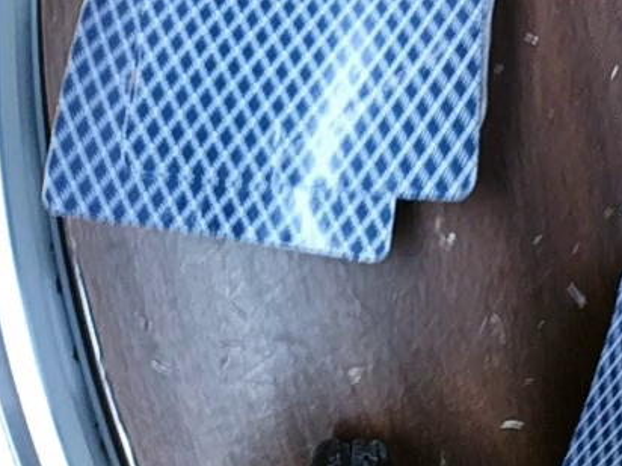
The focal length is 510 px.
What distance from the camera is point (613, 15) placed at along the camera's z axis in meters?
0.088

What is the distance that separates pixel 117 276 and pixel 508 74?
0.303 feet

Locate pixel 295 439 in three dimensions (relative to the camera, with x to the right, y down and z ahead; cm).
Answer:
(-0.4, 4.3, 10.0)

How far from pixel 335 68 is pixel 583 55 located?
5.3 centimetres

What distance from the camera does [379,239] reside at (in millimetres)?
83

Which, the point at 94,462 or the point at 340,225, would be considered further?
the point at 94,462

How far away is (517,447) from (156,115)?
0.305 ft

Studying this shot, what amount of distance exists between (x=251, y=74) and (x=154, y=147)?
0.020m

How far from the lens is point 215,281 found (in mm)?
103

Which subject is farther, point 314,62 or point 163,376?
point 163,376

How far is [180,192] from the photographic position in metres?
0.083

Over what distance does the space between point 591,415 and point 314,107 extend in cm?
7.7

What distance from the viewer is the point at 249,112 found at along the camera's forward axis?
3.28 inches

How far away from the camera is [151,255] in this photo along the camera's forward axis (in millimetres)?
105

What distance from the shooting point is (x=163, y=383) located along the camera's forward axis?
4.14 inches

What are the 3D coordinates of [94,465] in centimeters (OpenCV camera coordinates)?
(-5.4, 5.8, 11.1)

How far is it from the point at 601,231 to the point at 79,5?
130mm

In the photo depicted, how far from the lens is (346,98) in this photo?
3.19 inches

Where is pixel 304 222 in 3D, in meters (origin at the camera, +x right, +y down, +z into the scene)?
(-0.001, -0.002, 0.086)

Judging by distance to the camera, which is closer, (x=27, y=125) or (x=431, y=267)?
(x=431, y=267)

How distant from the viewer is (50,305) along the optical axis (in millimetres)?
117
